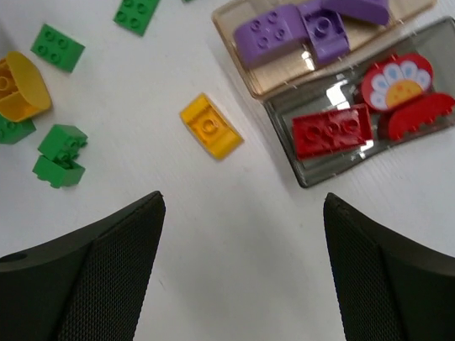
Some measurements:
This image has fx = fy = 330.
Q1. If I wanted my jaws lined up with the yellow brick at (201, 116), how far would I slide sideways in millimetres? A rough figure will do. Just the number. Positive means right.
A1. -48

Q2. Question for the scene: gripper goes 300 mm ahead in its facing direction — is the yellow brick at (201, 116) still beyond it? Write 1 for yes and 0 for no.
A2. 0

